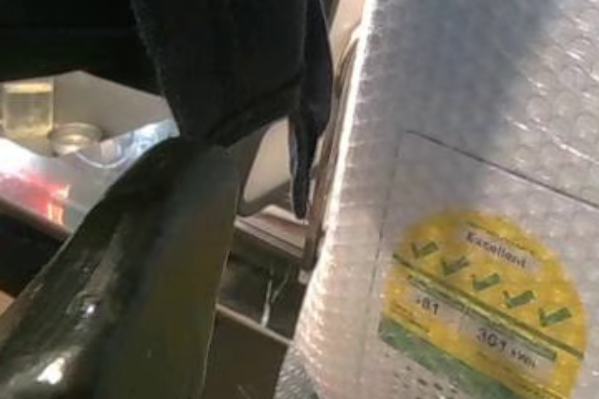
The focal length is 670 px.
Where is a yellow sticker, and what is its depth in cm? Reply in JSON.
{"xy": [483, 308], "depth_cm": 25.6}
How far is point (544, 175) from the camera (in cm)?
22.7
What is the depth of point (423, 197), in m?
0.258
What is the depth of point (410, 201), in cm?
26.2
